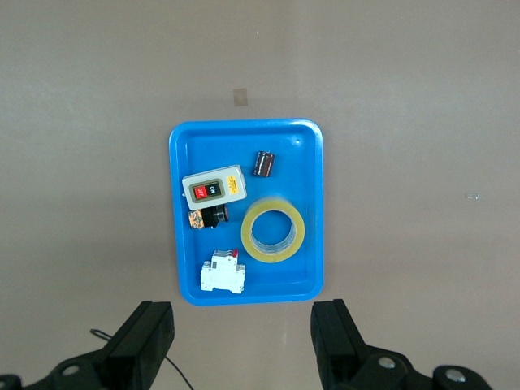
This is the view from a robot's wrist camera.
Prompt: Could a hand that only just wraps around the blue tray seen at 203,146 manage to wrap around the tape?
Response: yes

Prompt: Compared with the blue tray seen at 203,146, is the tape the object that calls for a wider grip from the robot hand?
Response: no

